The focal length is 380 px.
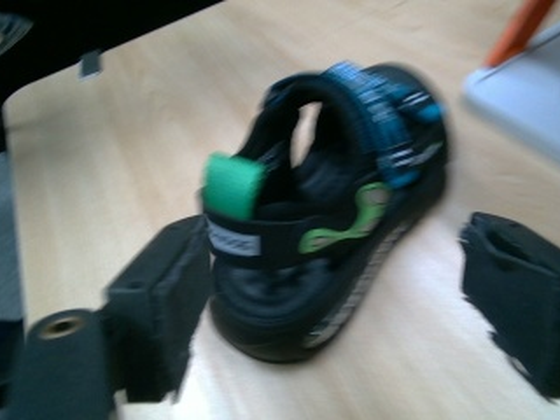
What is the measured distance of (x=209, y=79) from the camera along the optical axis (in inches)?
13.46

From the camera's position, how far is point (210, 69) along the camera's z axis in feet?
1.156

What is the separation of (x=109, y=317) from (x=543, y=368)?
7.8cm

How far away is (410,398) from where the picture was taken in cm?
15.8

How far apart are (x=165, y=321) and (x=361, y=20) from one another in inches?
14.21

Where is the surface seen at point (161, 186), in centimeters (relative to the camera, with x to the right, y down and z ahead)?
(-8.2, -1.6, 27.0)

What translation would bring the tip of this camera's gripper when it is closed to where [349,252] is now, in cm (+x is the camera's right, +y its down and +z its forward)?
(1.4, 1.3, 5.6)

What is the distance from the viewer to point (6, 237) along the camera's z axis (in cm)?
114.7

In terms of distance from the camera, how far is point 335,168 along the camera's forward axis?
0.206 meters

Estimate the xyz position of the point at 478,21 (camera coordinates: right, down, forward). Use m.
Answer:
(0.172, -0.163, 0.316)

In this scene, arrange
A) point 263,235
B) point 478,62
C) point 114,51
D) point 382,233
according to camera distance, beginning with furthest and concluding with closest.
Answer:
point 114,51 → point 478,62 → point 382,233 → point 263,235

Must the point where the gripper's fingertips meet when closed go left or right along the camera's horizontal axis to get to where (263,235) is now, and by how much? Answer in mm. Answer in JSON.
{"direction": "left", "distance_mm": 22}

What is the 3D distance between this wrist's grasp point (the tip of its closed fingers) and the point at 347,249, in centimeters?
5.5

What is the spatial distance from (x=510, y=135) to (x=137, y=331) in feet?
0.811

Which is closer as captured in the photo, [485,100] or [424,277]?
[424,277]

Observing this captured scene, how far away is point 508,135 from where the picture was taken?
0.232 metres

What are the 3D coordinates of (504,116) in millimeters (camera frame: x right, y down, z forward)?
(142, -59, 230)

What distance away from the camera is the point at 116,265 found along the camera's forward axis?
23.6 cm

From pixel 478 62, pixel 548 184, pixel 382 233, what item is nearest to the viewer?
pixel 382 233

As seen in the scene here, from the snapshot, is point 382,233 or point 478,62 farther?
point 478,62

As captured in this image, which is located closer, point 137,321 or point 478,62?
point 137,321

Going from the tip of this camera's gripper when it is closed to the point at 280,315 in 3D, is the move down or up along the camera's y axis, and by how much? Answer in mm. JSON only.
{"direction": "down", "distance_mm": 37}

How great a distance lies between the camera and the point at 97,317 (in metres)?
0.066

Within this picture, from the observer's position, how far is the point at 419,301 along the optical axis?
182mm

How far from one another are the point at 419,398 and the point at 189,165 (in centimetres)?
20.6

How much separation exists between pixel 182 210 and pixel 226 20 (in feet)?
0.842

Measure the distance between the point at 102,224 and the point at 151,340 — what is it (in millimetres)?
214
